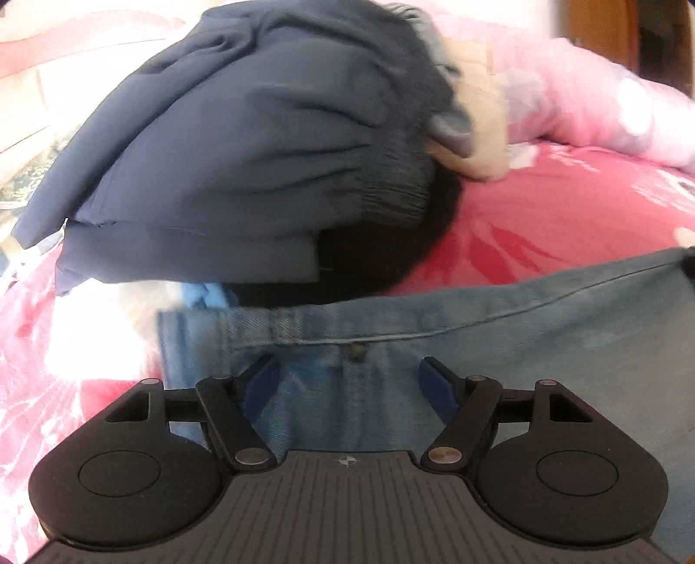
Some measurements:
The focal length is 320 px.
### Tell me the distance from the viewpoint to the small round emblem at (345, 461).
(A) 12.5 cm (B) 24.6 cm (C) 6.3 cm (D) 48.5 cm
C

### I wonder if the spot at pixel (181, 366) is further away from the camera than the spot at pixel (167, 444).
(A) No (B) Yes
B

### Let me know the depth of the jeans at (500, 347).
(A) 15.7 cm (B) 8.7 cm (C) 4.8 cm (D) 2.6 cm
A

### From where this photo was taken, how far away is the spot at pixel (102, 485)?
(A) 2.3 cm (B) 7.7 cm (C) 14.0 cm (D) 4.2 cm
D

